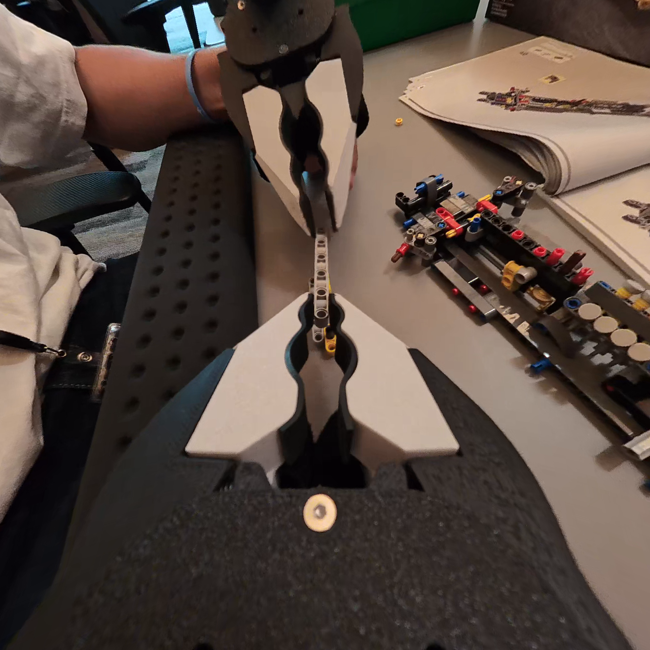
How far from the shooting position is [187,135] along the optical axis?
333mm

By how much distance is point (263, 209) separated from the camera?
0.879ft

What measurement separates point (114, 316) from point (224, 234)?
6.77 inches

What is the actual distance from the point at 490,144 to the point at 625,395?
0.25 metres

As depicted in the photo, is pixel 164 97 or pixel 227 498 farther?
pixel 164 97

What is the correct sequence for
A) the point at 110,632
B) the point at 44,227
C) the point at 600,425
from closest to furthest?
the point at 110,632, the point at 600,425, the point at 44,227

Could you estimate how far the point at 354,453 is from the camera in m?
0.07

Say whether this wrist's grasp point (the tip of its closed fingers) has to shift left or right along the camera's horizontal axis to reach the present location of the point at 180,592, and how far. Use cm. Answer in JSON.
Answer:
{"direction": "left", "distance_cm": 2.1}

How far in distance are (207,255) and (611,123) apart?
1.113 feet

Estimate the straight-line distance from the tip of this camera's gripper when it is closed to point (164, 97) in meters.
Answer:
0.33

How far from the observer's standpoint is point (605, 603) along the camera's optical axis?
0.357 ft

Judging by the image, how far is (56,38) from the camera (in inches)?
11.06

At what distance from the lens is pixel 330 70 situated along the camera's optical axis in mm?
170

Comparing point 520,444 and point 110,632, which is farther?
point 520,444

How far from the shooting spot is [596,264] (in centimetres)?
18.5

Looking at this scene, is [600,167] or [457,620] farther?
[600,167]

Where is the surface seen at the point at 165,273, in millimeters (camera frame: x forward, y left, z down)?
(213, 125, -41)

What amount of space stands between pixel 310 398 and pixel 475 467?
0.383ft

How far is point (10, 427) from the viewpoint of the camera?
0.19 meters

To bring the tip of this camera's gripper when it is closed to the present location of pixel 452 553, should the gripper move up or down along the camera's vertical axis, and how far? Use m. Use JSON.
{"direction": "down", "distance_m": 0.052}

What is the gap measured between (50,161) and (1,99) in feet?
0.22

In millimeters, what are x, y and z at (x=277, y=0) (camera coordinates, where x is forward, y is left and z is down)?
(170, 30, -203)

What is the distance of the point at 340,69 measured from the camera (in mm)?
169

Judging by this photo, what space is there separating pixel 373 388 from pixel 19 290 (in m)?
0.30

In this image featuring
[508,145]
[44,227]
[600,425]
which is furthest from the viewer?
[44,227]

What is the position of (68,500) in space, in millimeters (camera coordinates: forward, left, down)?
(225, 211, 145)

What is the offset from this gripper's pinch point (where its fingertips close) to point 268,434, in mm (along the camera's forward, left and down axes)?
(-85, 13, 42)
